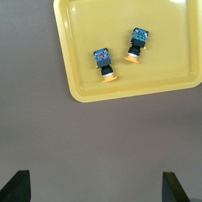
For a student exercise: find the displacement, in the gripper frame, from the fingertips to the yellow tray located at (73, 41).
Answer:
Head 0.082 metres to the left, 0.144 metres up and 0.403 metres forward.
